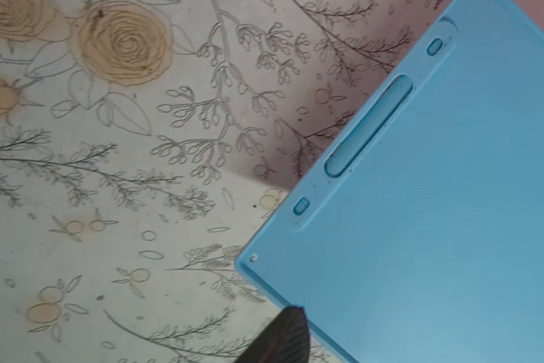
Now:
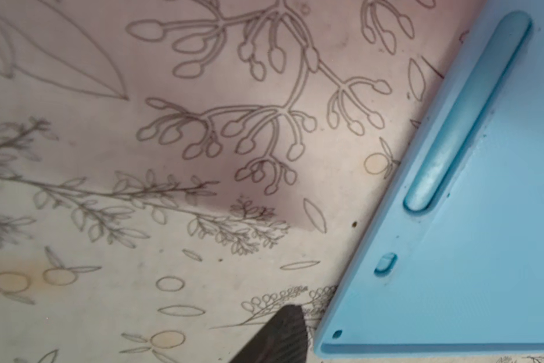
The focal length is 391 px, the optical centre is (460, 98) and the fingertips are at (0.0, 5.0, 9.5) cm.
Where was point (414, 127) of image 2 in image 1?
[279, 151]
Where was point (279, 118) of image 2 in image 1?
[214, 145]
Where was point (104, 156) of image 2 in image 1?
[135, 161]
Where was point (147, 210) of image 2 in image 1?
[147, 190]
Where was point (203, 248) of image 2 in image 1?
[169, 214]
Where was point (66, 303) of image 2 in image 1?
[95, 243]
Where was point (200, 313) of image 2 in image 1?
[160, 258]
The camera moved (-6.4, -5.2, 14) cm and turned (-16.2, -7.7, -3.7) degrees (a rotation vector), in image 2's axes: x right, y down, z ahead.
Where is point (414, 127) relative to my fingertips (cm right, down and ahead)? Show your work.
Same point in image 1: (279, 151)
Lens distortion: small
With the camera's turn undone = (279, 151) rotated by (16.2, 7.7, 3.7) degrees = (339, 30)
Parallax in y = 30 - 127 = -97 px
Pixels from centre = 30 - 98 = -68 px
Depth = (focal length * move down - pixels from centre * move ahead) / parallax = (391 * (-5.2) - (-68) * 14) / (-97) = (-2033.2 - (-952)) / (-97) = -1081.2 / (-97) = 11.1 cm
Right of the camera = (x - centre x) * depth / focal length = (414 - 460) * 11.1 / 391 = -1.3 cm
Down from the camera = (y - centre y) * depth / focal length = (127 - 98) * 11.1 / 391 = 0.8 cm
Offset = (right, down, depth) - fingertips = (-1.3, 0.8, 11.1) - (0.0, 5.0, 9.5) = (-1.3, -4.2, 1.6) cm
Between the fingers? no
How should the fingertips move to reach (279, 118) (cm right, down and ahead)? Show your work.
Same point in image 1: (214, 145)
Lens distortion: small
With the camera's turn undone = (214, 145) rotated by (16.2, 7.7, 3.7) degrees = (281, 21)
Parallax in y = 21 - 118 = -97 px
Pixels from centre = 21 - 98 = -77 px
Depth = (focal length * move down - pixels from centre * move ahead) / parallax = (391 * (-5.2) - (-77) * 14) / (-97) = (-2033.2 - (-1078)) / (-97) = -955.2 / (-97) = 9.8 cm
Right of the camera = (x - centre x) * depth / focal length = (279 - 460) * 9.8 / 391 = -4.5 cm
Down from the camera = (y - centre y) * depth / focal length = (118 - 98) * 9.8 / 391 = 0.5 cm
Offset = (right, down, depth) - fingertips = (-4.5, 0.5, 9.8) - (0.0, 5.0, 9.5) = (-4.5, -4.5, 0.3) cm
Between the fingers? no
